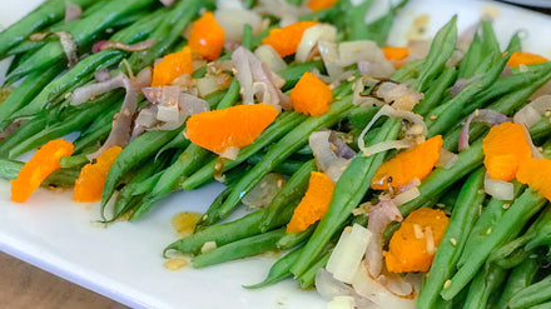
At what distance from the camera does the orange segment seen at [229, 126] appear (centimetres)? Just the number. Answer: 56.0
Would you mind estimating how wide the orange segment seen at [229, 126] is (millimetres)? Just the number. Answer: 18
